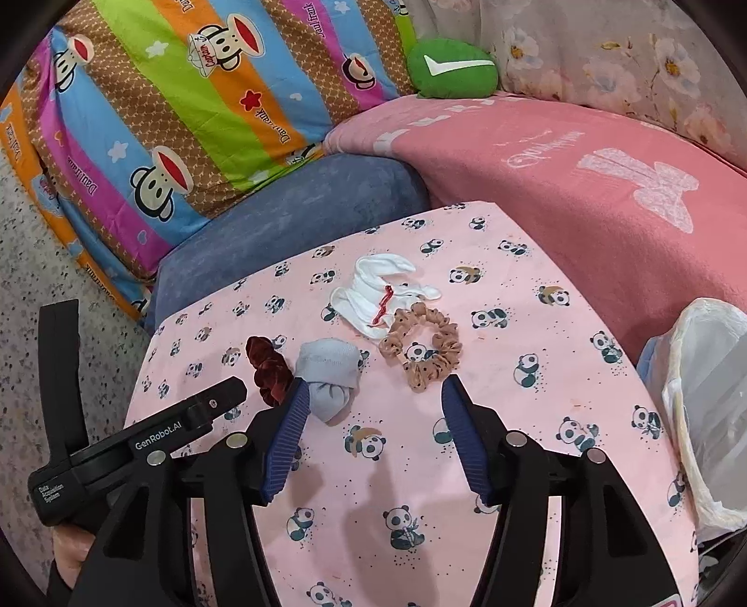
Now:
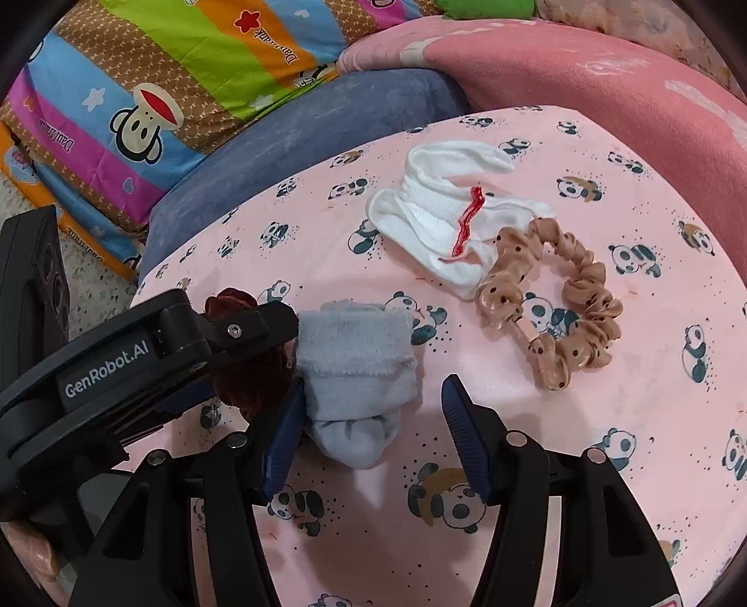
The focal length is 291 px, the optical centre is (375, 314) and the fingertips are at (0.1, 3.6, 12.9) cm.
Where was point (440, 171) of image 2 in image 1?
[375, 271]
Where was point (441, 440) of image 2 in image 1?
[362, 414]
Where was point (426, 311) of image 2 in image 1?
[360, 352]
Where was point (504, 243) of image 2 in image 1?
[397, 317]
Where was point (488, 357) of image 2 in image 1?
[387, 374]
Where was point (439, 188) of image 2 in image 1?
[371, 284]
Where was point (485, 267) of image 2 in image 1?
[388, 329]
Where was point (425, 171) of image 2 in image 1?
[365, 272]
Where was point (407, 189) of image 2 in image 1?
[355, 283]
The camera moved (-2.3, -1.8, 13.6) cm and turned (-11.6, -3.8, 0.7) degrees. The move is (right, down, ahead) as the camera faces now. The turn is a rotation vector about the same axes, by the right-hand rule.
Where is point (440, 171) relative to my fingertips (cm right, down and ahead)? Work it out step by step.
Same point in image 1: (375, 271)
Lens distortion: too large to triangulate
Depth ≈ 16.4 cm
Right of the camera ≈ 4.1 cm
Down from the camera ≈ -9.0 cm
Offset = (right, down, depth) - fingertips = (4.1, -9.0, 16.4) - (0.1, 3.6, 12.9) = (4.0, -12.6, 3.5) cm
Is that point where the fingertips would close? no
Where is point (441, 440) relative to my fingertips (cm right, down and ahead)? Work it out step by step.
Same point in image 1: (362, 414)
Lens distortion: small
With the camera's turn undone = (362, 414) rotated by (11.6, 3.8, -0.7) degrees = (382, 352)
Shift in y = 352 - 440 = -88 px
Pixels from centre = 352 - 314 = 38 px
Depth = (focal length * move down - pixels from centre * move ahead) / shift = (291 * (-1.8) - 38 * 13.6) / (-88) = (-523.8 - 516.8) / (-88) = -1040.6 / (-88) = 11.8 cm
Right of the camera ≈ 3.0 cm
Down from the camera ≈ 5.6 cm
Offset = (right, down, depth) - fingertips = (3.0, 5.6, 11.8) - (0.1, 3.6, 12.9) = (2.9, 2.0, -1.1) cm
Is that point where the fingertips would close? maybe
